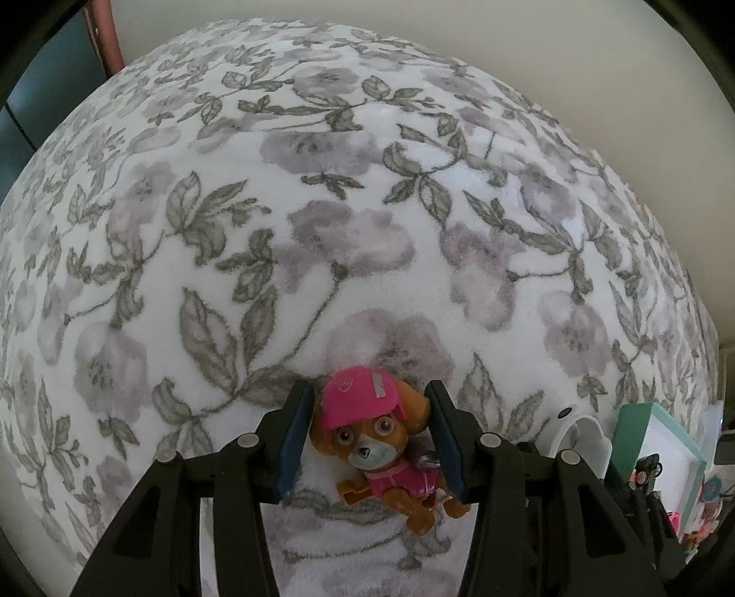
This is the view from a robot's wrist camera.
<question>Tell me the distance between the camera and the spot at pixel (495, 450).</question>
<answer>~6.9 centimeters</answer>
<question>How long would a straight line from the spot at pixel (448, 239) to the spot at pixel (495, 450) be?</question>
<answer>~11.9 centimeters</answer>
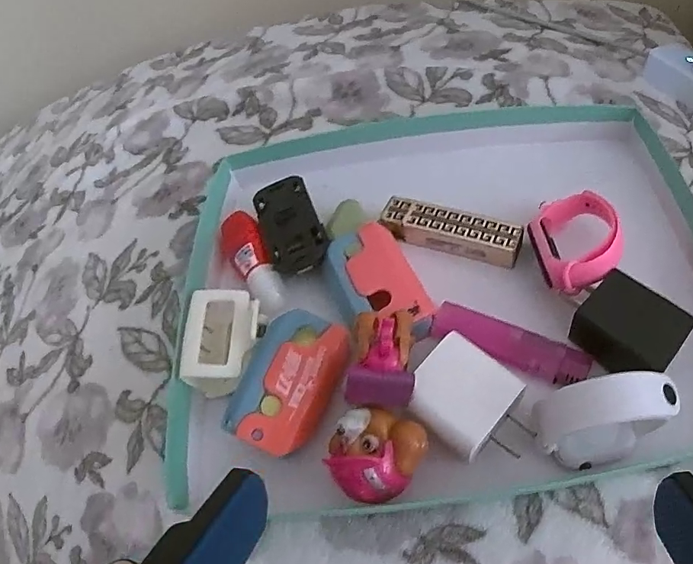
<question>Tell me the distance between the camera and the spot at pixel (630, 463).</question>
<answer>~17.4 centimeters</answer>
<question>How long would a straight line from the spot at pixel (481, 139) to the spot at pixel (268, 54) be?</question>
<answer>~28.9 centimeters</answer>
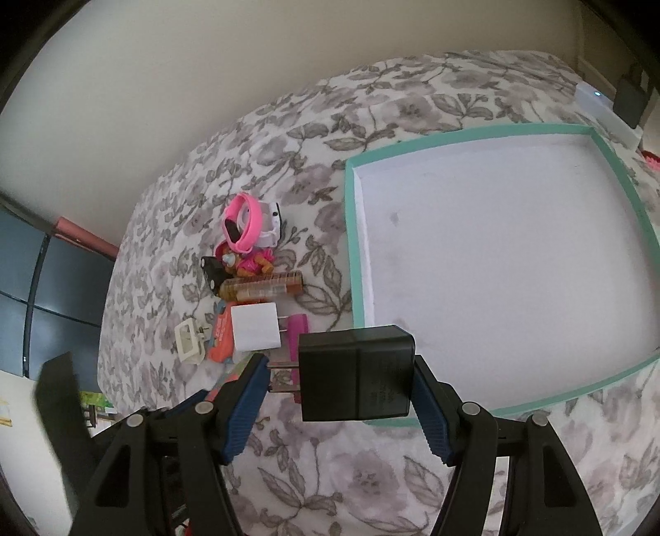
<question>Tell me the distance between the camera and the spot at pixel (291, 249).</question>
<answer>~26.7 centimeters</answer>
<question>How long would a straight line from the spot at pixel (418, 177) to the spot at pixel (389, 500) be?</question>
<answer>~29.0 centimeters</answer>
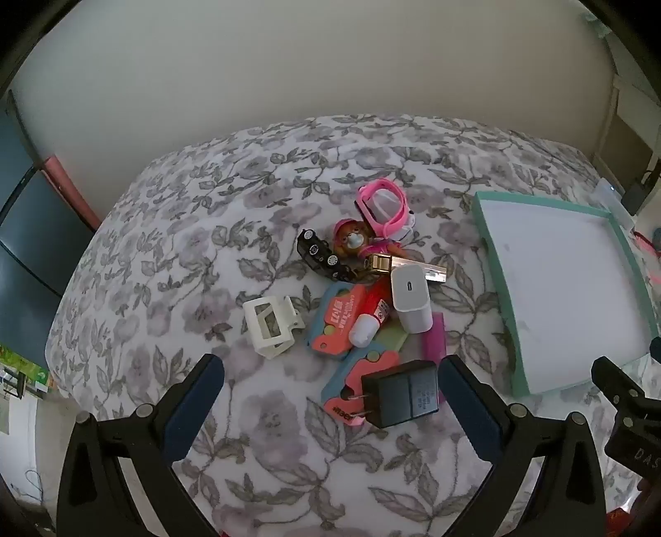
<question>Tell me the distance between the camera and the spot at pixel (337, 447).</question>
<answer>~17.9 centimeters</answer>
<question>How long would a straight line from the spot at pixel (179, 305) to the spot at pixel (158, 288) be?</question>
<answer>~6.6 centimeters</answer>
